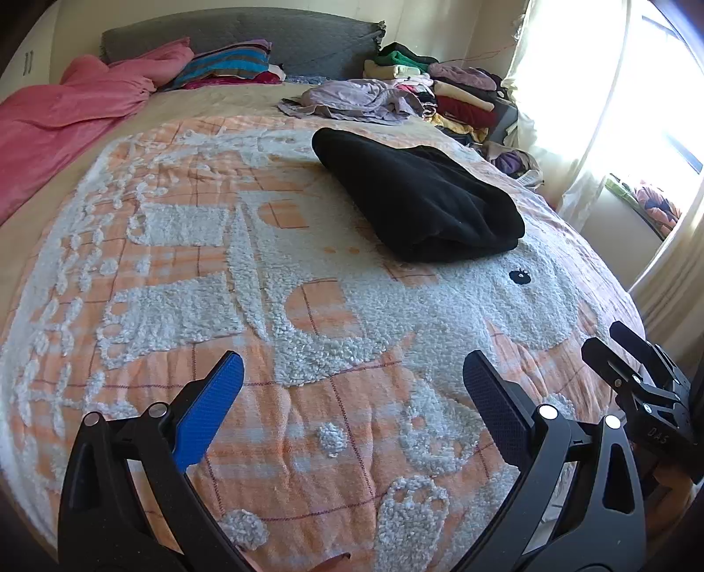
**Camera-to-pixel [392, 403] range? Answer in a sentence.**
Its depth is about 14.6cm.

**Camera-to-pixel [466, 275] range? Answer in a sentence.**
Its depth is about 25.5cm.

**Camera-to-pixel [265, 205] range? Answer in a sentence.**
Its depth is about 26.9cm.

**Camera-to-pixel [408, 242] range? Answer in a sentence.**
Its depth is about 22.6cm.

**Camera-to-pixel [332, 173] range? Answer in a sentence.**
Its depth is about 35.0cm.

